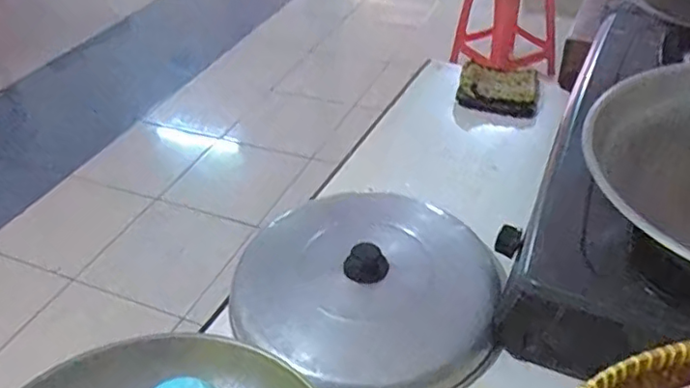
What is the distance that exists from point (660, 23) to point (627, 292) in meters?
0.581

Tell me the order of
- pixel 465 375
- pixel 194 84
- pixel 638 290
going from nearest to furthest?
pixel 638 290 → pixel 465 375 → pixel 194 84

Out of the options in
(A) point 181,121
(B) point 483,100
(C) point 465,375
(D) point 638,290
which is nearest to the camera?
(D) point 638,290

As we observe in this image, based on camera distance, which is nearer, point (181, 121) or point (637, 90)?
point (637, 90)

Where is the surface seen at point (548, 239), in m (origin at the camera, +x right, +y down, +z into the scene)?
(0.226, 0.051, 0.672)

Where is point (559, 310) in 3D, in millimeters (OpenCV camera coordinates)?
(228, 124, 645)

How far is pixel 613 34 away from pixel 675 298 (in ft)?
1.842

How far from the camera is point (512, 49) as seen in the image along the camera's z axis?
2.603m

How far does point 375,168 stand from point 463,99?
9.70 inches

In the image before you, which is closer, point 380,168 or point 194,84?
point 380,168

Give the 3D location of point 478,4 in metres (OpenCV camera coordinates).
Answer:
(0.568, -0.806, 2.566)

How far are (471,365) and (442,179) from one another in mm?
395

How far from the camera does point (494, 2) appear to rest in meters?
2.533

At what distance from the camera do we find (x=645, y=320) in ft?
2.005

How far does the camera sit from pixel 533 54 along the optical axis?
262.3 centimetres

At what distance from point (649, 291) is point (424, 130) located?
0.548m

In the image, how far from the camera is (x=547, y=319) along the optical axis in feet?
2.156

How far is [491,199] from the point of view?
3.357 feet

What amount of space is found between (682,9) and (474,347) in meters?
0.694

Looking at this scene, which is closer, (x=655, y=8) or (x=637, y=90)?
(x=637, y=90)

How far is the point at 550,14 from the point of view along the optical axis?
254.3 cm

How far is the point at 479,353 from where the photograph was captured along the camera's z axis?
71.6 centimetres

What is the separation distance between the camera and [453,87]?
1192 millimetres
